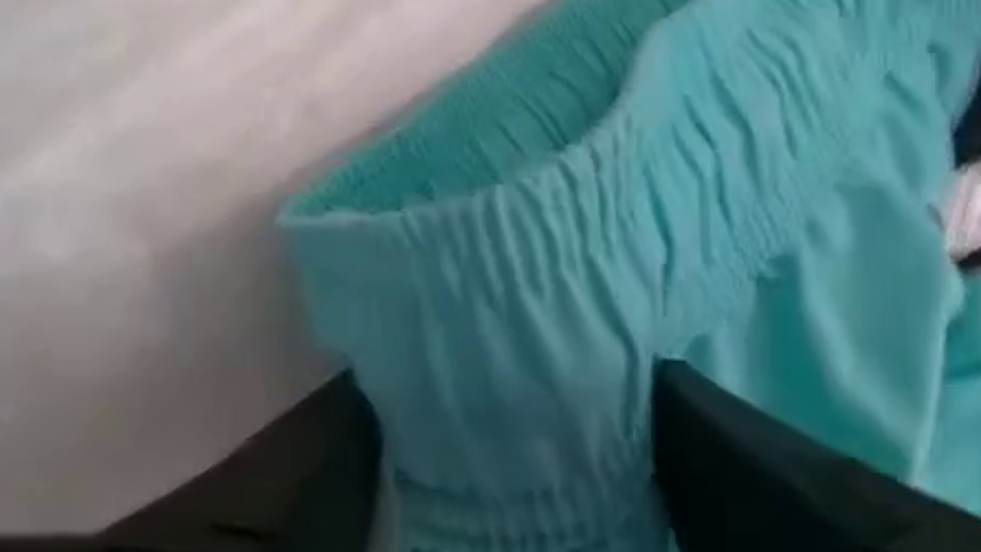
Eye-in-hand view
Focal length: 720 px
how much distance between gripper fingers and the turquoise cloth at x=632, y=205
(Unit: inches) Answer: 1.3
